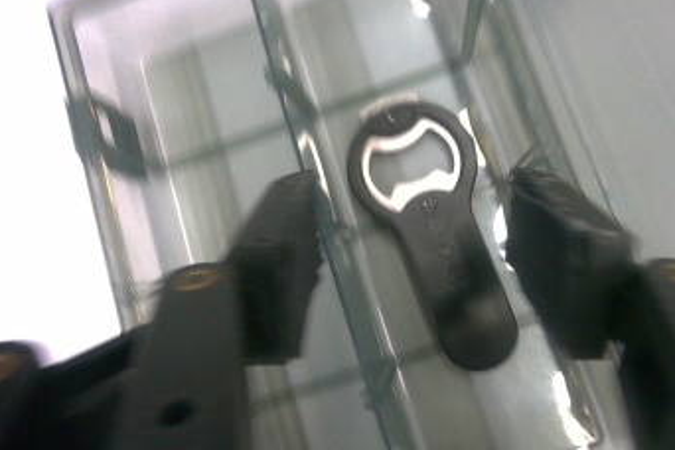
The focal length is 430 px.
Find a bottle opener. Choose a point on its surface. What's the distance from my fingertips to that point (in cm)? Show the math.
Where the fingertips would meet: pixel (416, 237), depth ~ 11.2 cm
Bottle opener: pixel (437, 229), depth ~ 14.7 cm
Ahead = object depth - fingertip depth = 14.7 - 11.2 = 3.5 cm
Right of the fingertips ~ 1.0 cm
Down from the fingertips ~ -0.1 cm
Distance = sqrt(ahead**2 + right**2 + down**2) = sqrt(3.5**2 + 1.0**2 + (-0.1)**2) = 3.6 cm
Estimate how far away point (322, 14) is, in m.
0.172
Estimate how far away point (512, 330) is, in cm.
14.1
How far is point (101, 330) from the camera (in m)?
0.167
